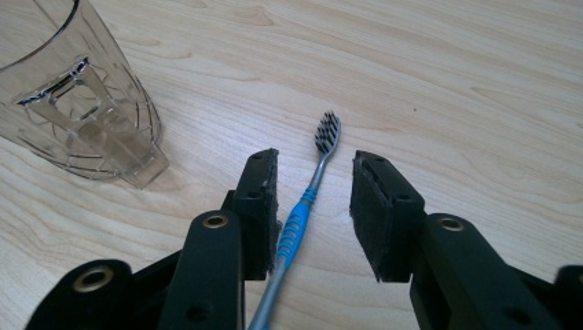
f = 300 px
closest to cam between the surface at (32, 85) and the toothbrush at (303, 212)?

the surface at (32, 85)

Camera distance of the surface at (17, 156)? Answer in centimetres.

~21.0 centimetres

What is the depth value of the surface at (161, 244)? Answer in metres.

~0.182 metres

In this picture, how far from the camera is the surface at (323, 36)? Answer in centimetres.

~25.9 centimetres

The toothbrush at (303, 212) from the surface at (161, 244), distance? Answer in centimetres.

~8.9 centimetres

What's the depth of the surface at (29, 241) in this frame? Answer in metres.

~0.183 metres

